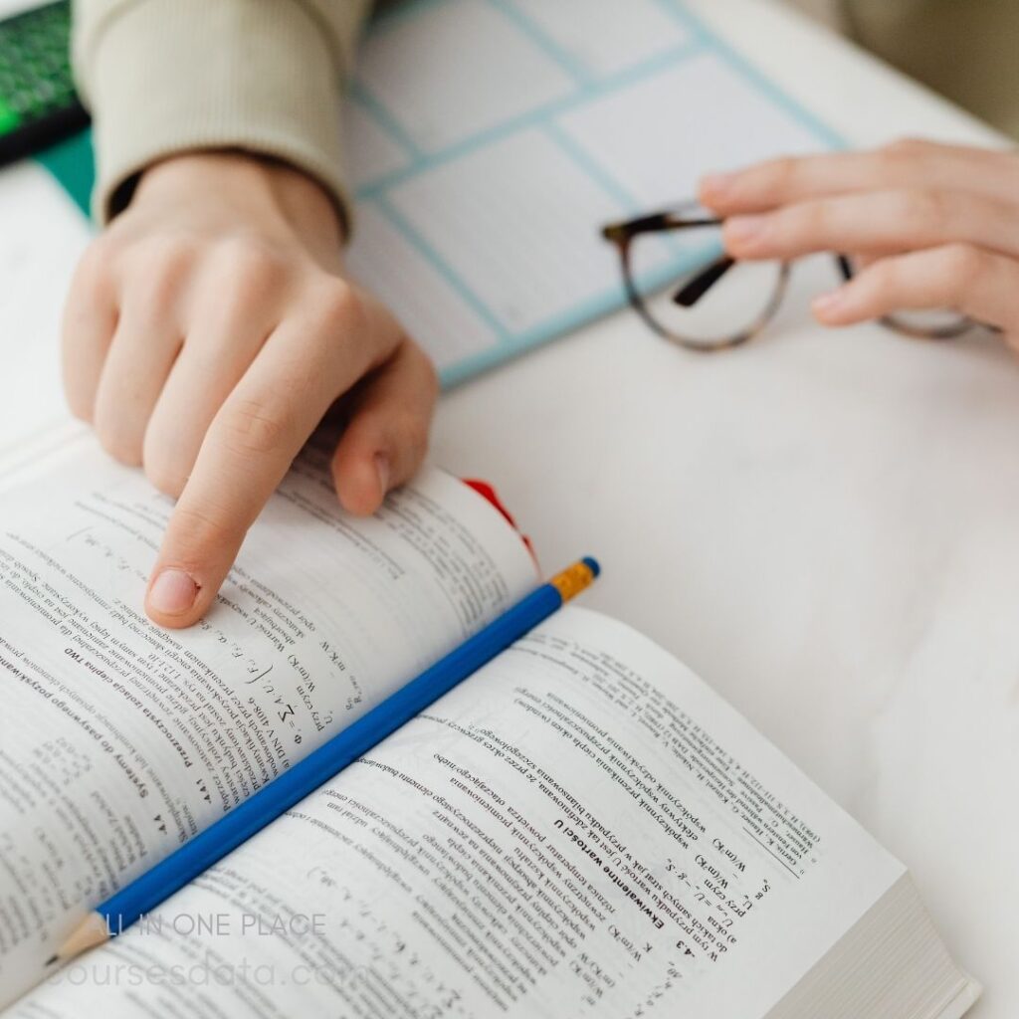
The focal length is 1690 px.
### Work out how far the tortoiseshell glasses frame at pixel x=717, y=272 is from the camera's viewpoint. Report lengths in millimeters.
590 millimeters

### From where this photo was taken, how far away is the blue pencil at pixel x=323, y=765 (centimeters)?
44 centimeters

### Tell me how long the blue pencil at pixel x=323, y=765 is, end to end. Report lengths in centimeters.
18 centimeters

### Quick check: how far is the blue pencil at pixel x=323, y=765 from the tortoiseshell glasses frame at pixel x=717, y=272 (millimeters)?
243 millimeters

